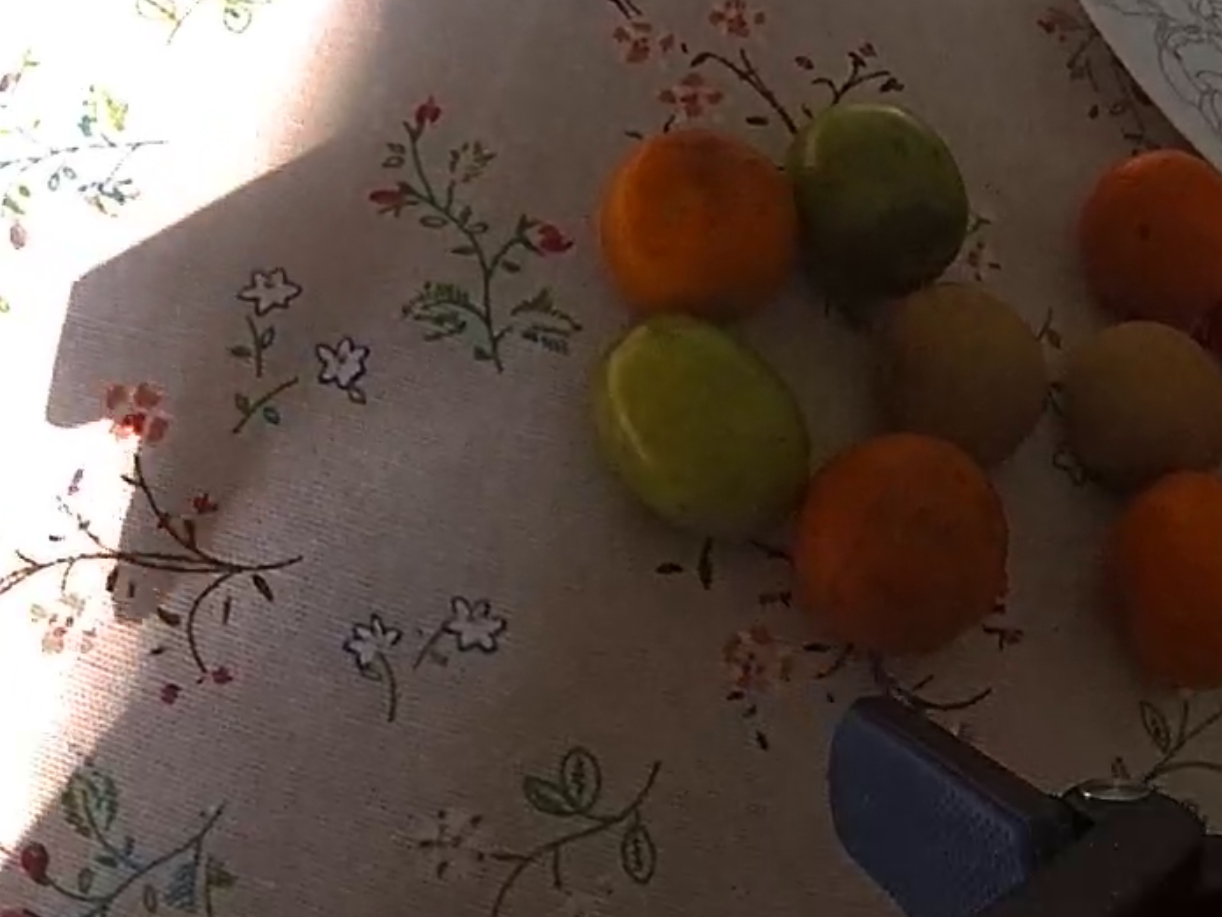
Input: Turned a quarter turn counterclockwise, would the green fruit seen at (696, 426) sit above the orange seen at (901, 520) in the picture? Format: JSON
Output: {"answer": "no"}
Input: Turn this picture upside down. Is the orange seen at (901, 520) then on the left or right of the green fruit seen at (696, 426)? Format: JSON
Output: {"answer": "left"}
